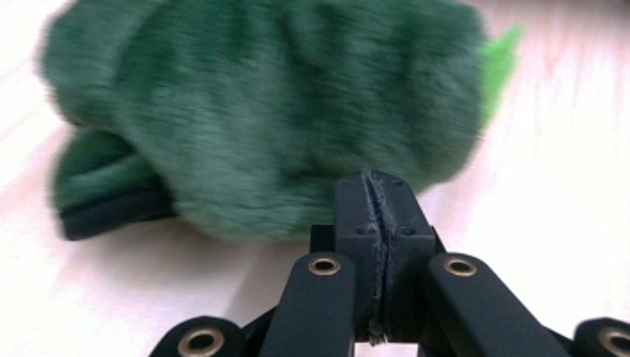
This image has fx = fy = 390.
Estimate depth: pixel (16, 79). 19.0 centimetres
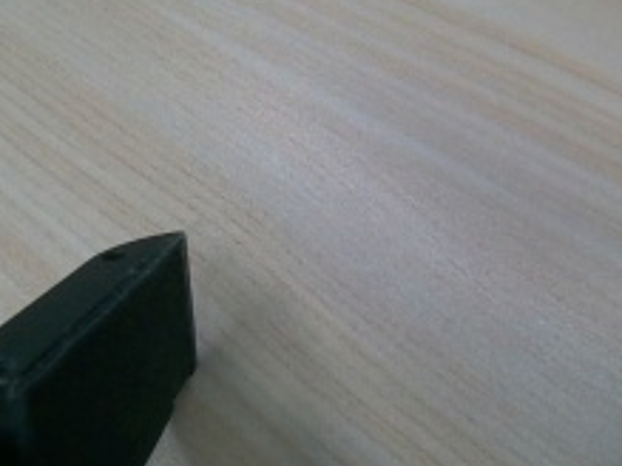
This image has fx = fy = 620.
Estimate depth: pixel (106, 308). 6.8 centimetres
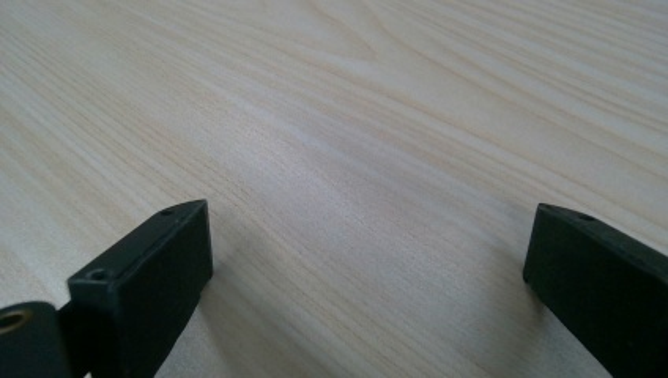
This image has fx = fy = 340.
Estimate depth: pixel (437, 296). 9.6 centimetres
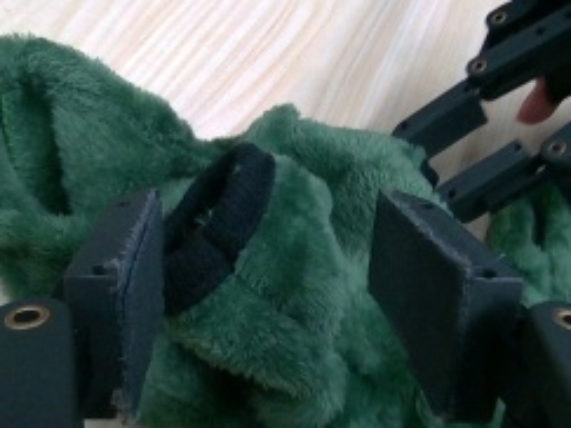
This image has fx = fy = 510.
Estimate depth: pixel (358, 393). 15.5 centimetres
